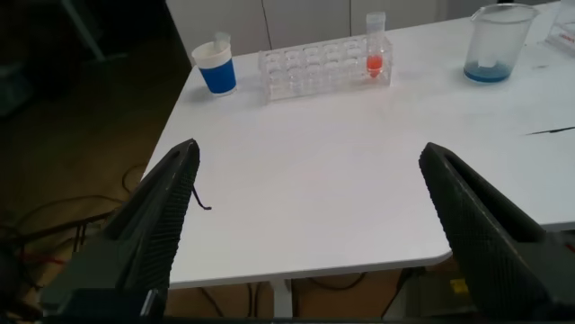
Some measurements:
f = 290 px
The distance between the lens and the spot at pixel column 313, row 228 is thirty-five centimetres.
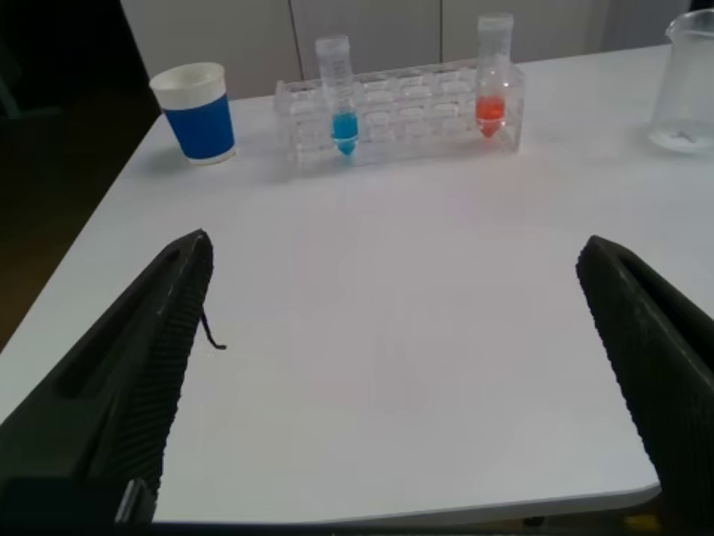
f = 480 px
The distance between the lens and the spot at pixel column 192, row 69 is fifty-two centimetres.
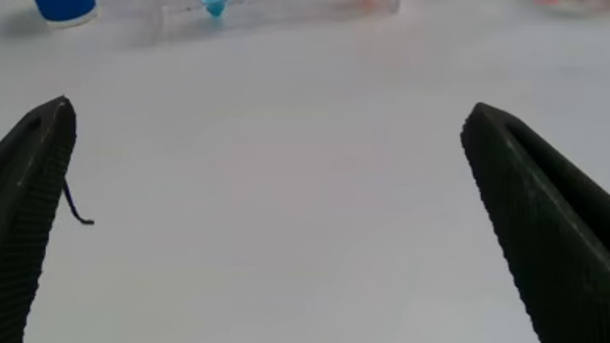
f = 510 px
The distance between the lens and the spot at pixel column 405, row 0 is fifty centimetres.
